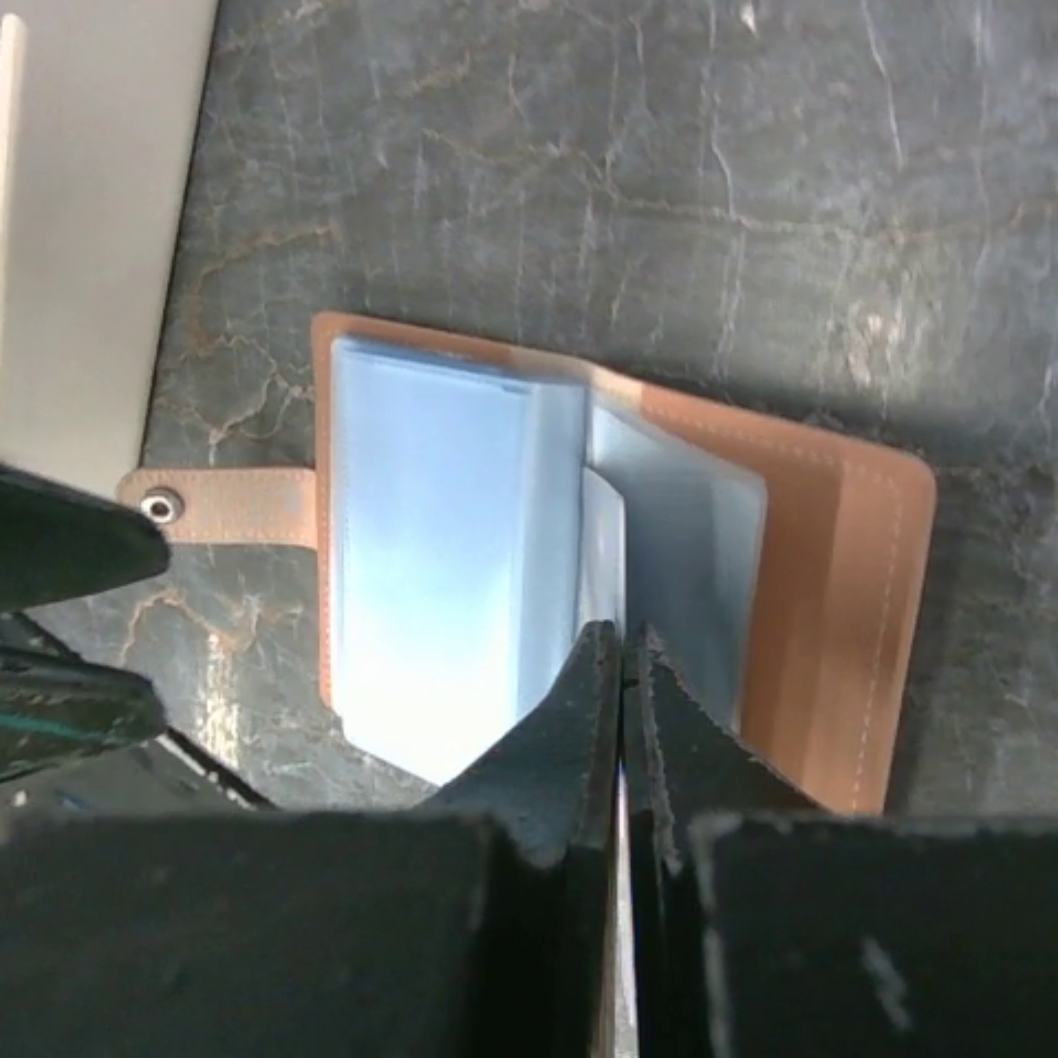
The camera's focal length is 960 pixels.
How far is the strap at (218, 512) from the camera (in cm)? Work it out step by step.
True size ≈ 2.1 cm
Opposite edges: (218, 470), (218, 543)
Size in the image = 543 - 470 = 73 px
Distance = focal length · true size / size in the image = 960 · 2.1 / 73 = 27.6 cm
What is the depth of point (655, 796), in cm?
8.1
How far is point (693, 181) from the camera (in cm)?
16.7
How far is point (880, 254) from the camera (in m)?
0.151
